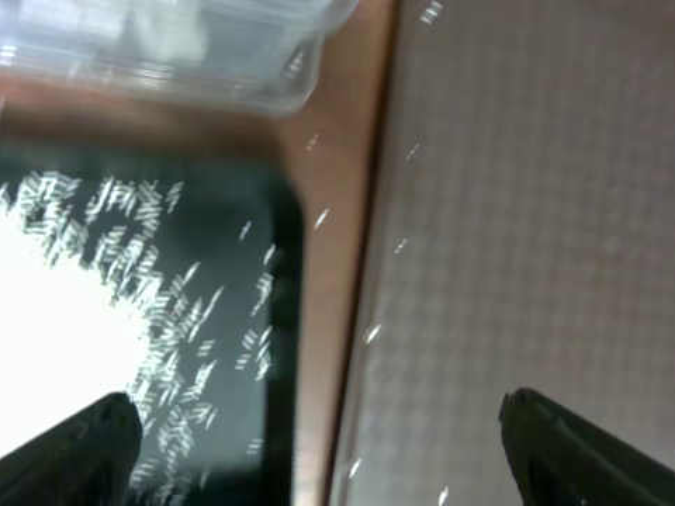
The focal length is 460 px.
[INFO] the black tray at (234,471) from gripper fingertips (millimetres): 177
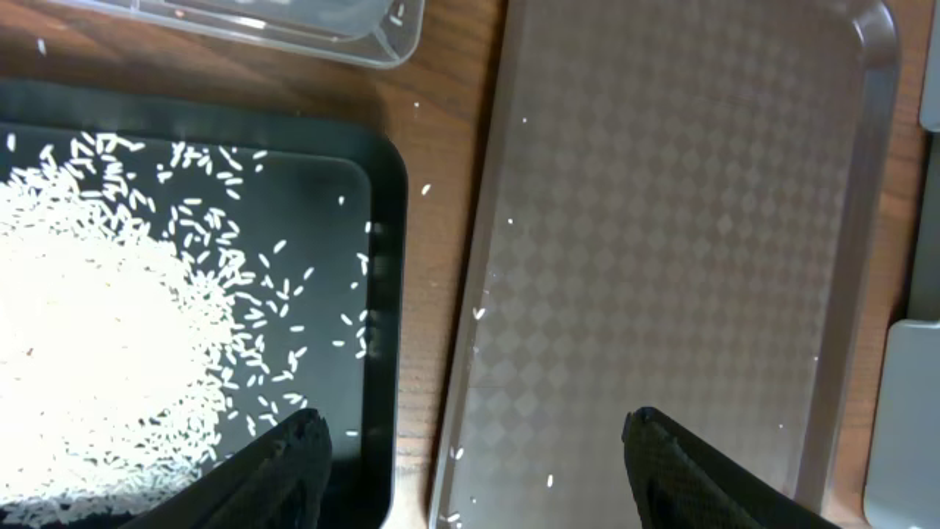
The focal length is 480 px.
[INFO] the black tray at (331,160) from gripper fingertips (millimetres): 170
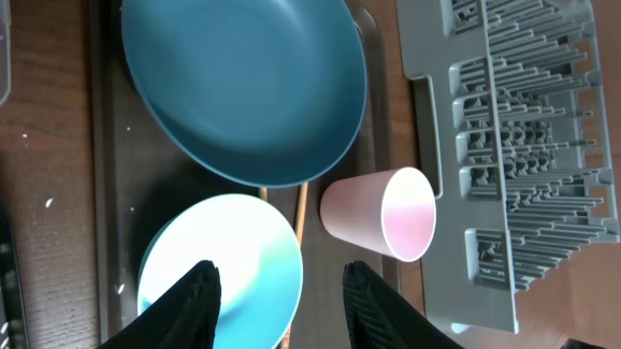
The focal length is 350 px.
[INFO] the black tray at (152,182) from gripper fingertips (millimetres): 178
